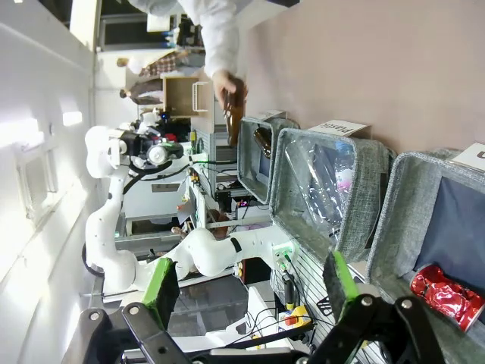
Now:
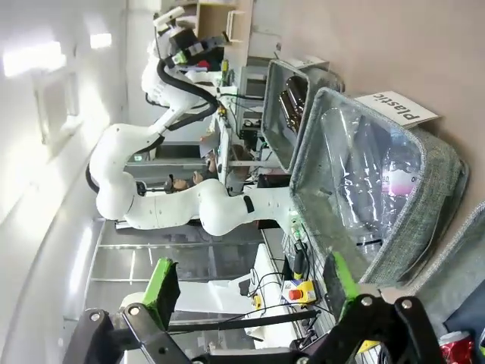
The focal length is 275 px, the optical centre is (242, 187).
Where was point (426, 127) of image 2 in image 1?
[361, 136]
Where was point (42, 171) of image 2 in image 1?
[28, 245]
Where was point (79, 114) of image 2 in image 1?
[58, 190]
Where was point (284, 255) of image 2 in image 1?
[274, 294]
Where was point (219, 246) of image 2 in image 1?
[207, 312]
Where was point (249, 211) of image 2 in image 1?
[237, 250]
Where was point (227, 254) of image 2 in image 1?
[216, 321]
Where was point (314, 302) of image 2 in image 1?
[309, 323]
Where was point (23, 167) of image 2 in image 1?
[10, 239]
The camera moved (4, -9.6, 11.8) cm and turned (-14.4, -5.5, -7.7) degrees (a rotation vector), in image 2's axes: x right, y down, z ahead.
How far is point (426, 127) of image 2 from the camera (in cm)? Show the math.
In image 1: (361, 136)
Lens distortion: too large to triangulate
Depth ≈ 30.8 cm
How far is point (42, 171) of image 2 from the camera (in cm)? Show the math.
In image 1: (28, 245)
Lens distortion: too large to triangulate
Depth ≈ 206.6 cm
